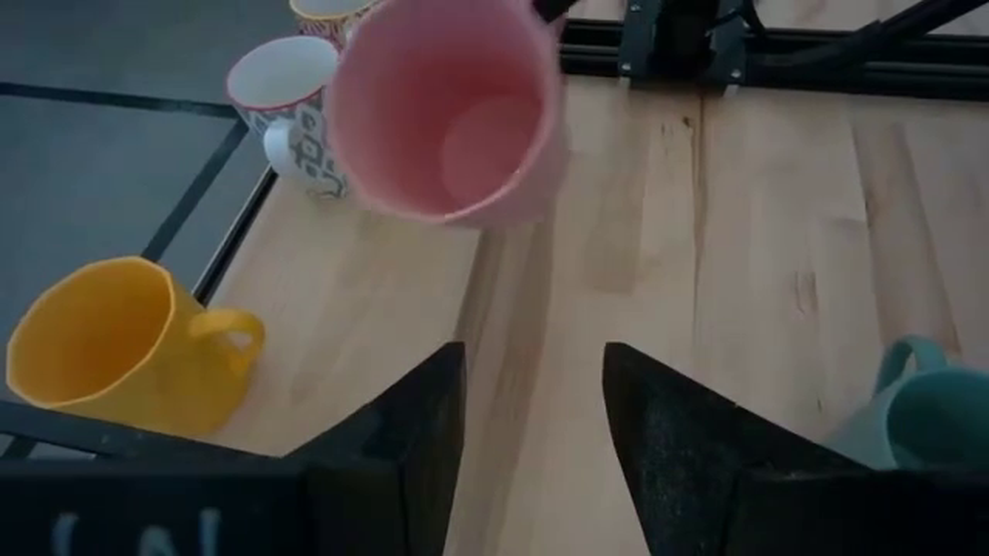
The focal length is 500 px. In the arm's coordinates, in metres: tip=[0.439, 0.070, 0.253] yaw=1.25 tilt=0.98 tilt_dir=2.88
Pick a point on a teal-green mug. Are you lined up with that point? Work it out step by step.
Teal-green mug: at (918, 430)
Spot straight below the gripper: (555, 552)
Offset right in the picture: about 0.212 m
Offset up in the picture: about 0.050 m
Picture right, in the arm's axes = (cos(yaw), sin(yaw)) = (cos(1.25), sin(1.25)) = (0.315, 0.949)
Picture up, in the arm's axes = (-sin(yaw), cos(yaw)) = (-0.949, 0.315)
Move = offset right * picture right + offset up * picture up = 0.212 * (0.315, 0.949) + 0.050 * (-0.949, 0.315) = (0.019, 0.217) m
New position = tip + move = (0.439, 0.070) + (0.019, 0.217) = (0.458, 0.287) m
Length of the move = sqrt(0.019^2 + 0.217^2) = 0.218 m
Lined up (within 0.02 m)? 0.218 >= 0.02, so no
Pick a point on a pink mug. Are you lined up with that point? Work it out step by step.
Pink mug: at (448, 130)
Spot straight below the gripper: (555, 552)
Offset right in the picture: about -0.038 m
Offset up in the picture: about 0.150 m
Picture right, in the arm's axes = (cos(yaw), sin(yaw)) = (cos(1.25), sin(1.25)) = (0.315, 0.949)
Picture up, in the arm's axes = (-sin(yaw), cos(yaw)) = (-0.949, 0.315)
Move = offset right * picture right + offset up * picture up = -0.038 * (0.315, 0.949) + 0.150 * (-0.949, 0.315) = (-0.154, 0.011) m
New position = tip + move = (0.439, 0.070) + (-0.154, 0.011) = (0.285, 0.081) m
Length of the move = sqrt((-0.154)^2 + 0.011^2) = 0.154 m
Lined up (within 0.02 m)? 0.154 >= 0.02, so no
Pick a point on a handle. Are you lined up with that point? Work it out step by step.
Handle: at (221, 322)
Spot straight below the gripper: (555, 552)
Offset right in the picture: about -0.177 m
Offset up in the picture: about 0.098 m
Picture right, in the arm's axes = (cos(yaw), sin(yaw)) = (cos(1.25), sin(1.25)) = (0.315, 0.949)
Picture up, in the arm's axes = (-sin(yaw), cos(yaw)) = (-0.949, 0.315)
Move = offset right * picture right + offset up * picture up = -0.177 * (0.315, 0.949) + 0.098 * (-0.949, 0.315) = (-0.149, -0.137) m
New position = tip + move = (0.439, 0.070) + (-0.149, -0.137) = (0.290, -0.067) m
Length of the move = sqrt((-0.149)^2 + (-0.137)^2) = 0.202 m
Lined up (within 0.02 m)? 0.202 >= 0.02, so no
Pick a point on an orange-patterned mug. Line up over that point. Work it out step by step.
Orange-patterned mug: at (142, 326)
Spot straight below the gripper: (555, 552)
Offset right in the picture: about -0.248 m
Offset up in the picture: about 0.113 m
Picture right, in the arm's axes = (cos(yaw), sin(yaw)) = (cos(1.25), sin(1.25)) = (0.315, 0.949)
Picture up, in the arm's axes = (-sin(yaw), cos(yaw)) = (-0.949, 0.315)
Move = offset right * picture right + offset up * picture up = -0.248 * (0.315, 0.949) + 0.113 * (-0.949, 0.315) = (-0.185, -0.200) m
New position = tip + move = (0.439, 0.070) + (-0.185, -0.200) = (0.254, -0.130) m
Length of the move = sqrt((-0.185)^2 + (-0.200)^2) = 0.272 m
Lined up before the move (within 0.02 m)? 0.272 >= 0.02, so no
